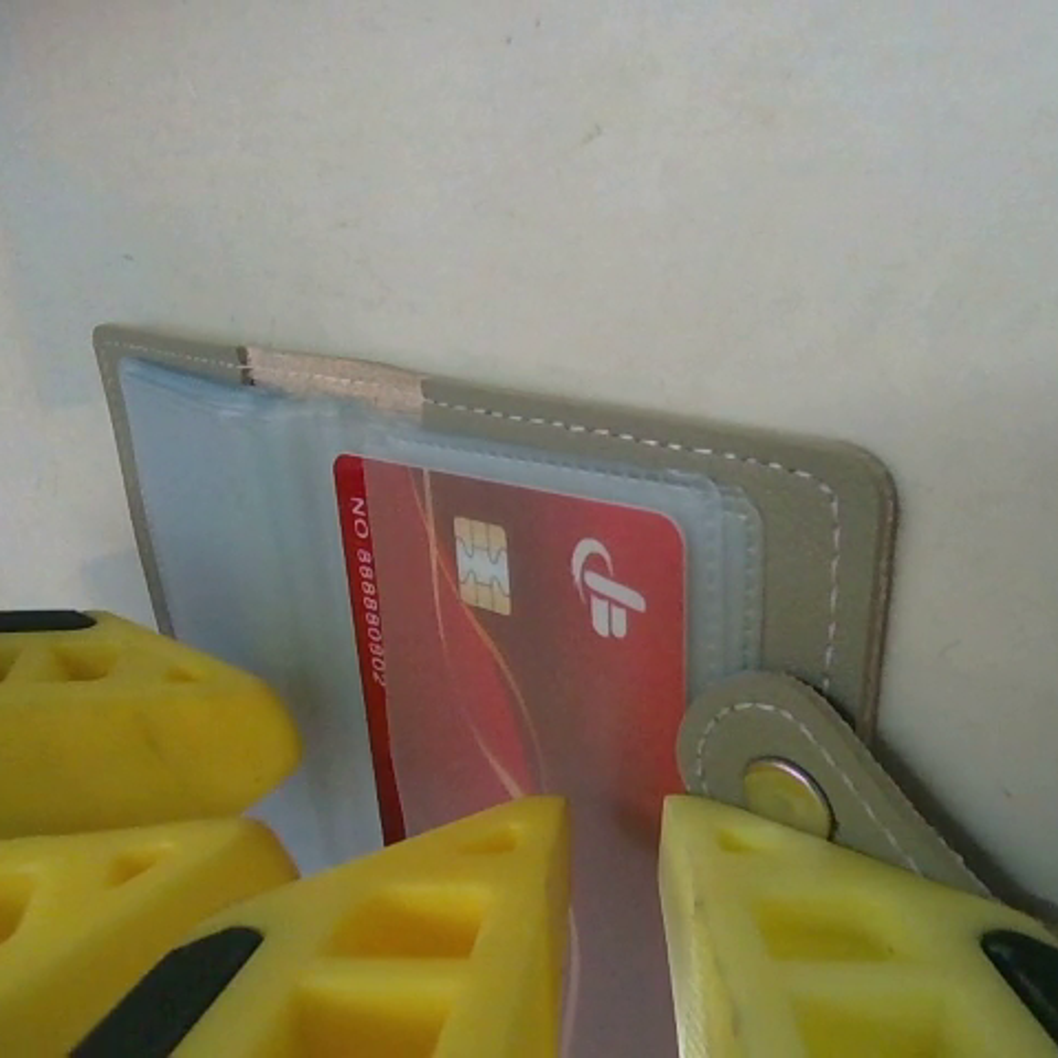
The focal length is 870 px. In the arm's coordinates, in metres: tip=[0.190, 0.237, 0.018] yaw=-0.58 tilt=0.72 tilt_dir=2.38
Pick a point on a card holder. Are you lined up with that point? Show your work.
Card holder: at (792, 530)
Going straight down, the gripper lands at: (644, 822)
Error right in the picture ≈ 0.014 m
Error up in the picture ≈ 0.037 m
Picture right, in the arm's axes = (cos(yaw), sin(yaw)) = (cos(-0.58), sin(-0.58)) = (0.836, -0.548)
Picture up, in the arm's axes = (-sin(yaw), cos(yaw)) = (0.548, 0.836)
Move = error right × picture right + error up × picture up = 0.014 × (0.836, -0.548) + 0.037 × (0.548, 0.836) = (0.032, 0.023) m
Target = tip + move = (0.190, 0.237) + (0.032, 0.023) = (0.222, 0.260) m
Distance to move = √(0.032² + 0.023²) = 0.039 m
Lined up (within 0.02 m)? 0.039 ≥ 0.02, so no
